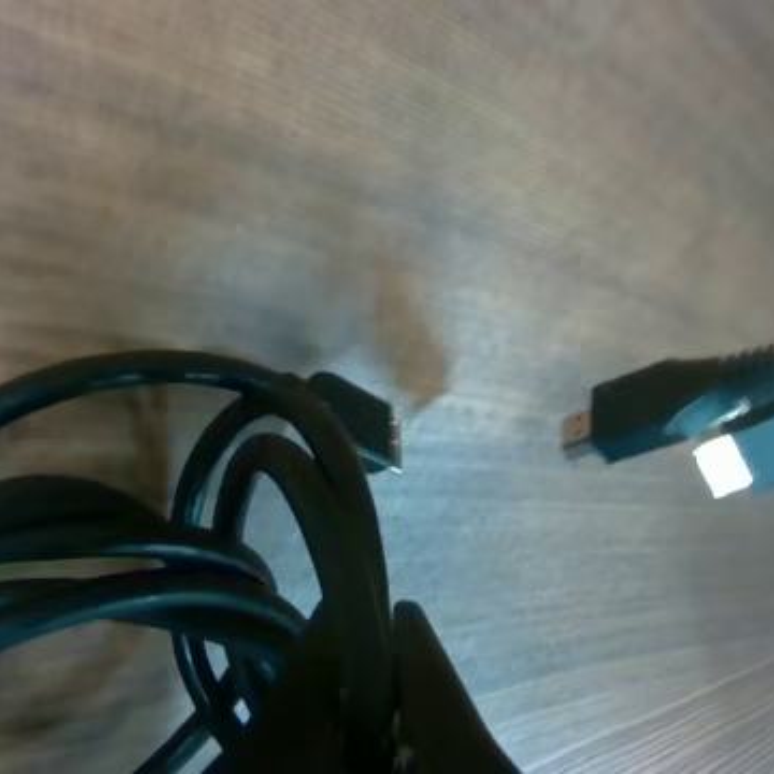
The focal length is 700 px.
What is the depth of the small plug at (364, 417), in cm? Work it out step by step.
Real span ≈ 2.4 cm
Endpoints: (335, 374), (399, 469)
Apparent span = √((399 - 335)² + (469 - 374)²) = 115 px
Depth = focal length × real span / apparent span = 700 × 2.4 / 115 = 14.6 cm
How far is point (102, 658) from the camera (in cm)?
13.6
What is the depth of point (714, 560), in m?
0.324
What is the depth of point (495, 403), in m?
0.200
